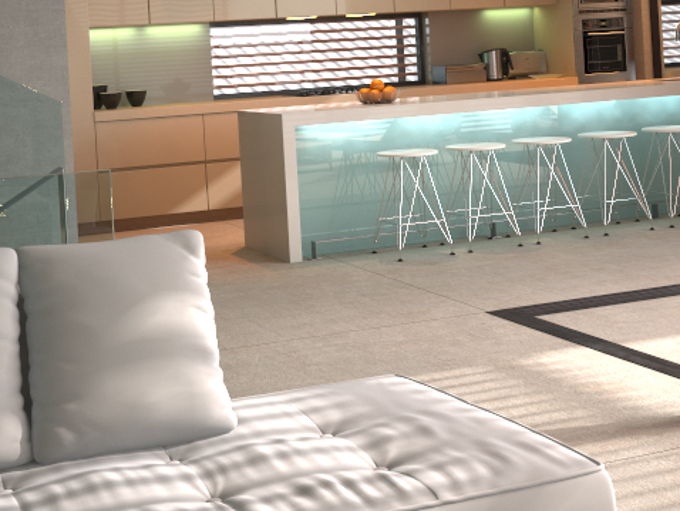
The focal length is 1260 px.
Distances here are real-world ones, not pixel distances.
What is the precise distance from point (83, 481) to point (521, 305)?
3776mm

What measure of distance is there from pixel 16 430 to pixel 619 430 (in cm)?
217

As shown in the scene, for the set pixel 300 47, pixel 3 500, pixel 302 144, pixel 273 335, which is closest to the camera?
pixel 3 500

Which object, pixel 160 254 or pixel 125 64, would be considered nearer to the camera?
pixel 160 254

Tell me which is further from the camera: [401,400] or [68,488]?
[401,400]

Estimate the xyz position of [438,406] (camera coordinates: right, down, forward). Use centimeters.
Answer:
(24, 36, 325)

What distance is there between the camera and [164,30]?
9.88m

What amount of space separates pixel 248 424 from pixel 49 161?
2.86 meters

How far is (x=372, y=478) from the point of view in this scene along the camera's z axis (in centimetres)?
273

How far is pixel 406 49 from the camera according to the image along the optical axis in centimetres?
1094

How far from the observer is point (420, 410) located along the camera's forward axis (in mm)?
3205

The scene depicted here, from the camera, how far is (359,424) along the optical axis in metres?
3.16

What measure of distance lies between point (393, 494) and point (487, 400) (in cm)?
210

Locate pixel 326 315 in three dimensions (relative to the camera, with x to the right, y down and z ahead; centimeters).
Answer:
(-7, 28, 622)

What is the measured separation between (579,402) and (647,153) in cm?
457

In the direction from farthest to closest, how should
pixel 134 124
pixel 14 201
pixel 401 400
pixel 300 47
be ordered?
pixel 300 47 > pixel 134 124 > pixel 14 201 > pixel 401 400

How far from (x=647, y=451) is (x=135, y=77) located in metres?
6.58

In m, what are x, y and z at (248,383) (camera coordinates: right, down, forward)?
(-0.36, 0.49, 5.06)

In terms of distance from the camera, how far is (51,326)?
2963mm

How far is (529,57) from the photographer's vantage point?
36.3 feet

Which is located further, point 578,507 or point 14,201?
point 14,201

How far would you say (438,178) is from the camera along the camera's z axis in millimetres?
8218

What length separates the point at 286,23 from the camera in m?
10.4
